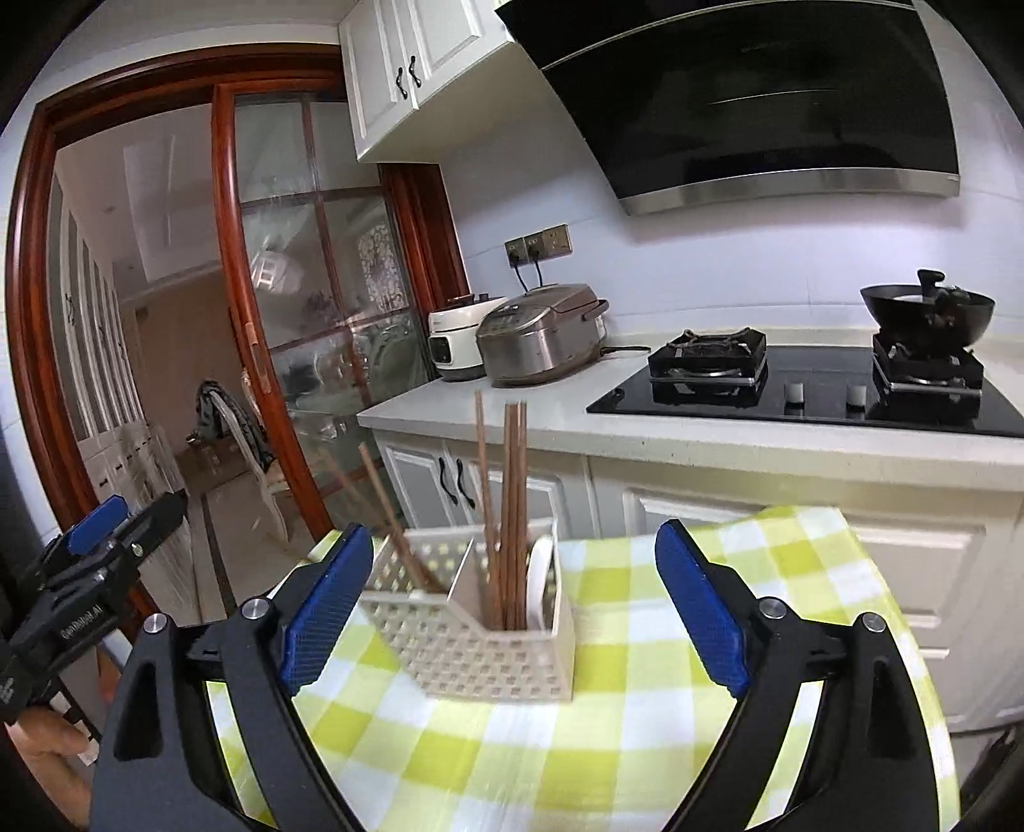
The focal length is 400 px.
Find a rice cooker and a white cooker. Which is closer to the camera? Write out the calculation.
Rice cooker: at (537, 336), depth ~ 88.6 cm
White cooker: at (458, 342), depth ~ 112.2 cm
Depths: 88.6 < 112.2
Closer to the camera: rice cooker
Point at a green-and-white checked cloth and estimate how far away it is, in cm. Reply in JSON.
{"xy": [640, 671], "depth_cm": 28.5}
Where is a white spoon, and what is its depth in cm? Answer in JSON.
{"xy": [541, 576], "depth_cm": 28.0}
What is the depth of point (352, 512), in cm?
130.0
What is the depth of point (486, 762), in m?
0.23
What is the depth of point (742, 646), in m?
0.07
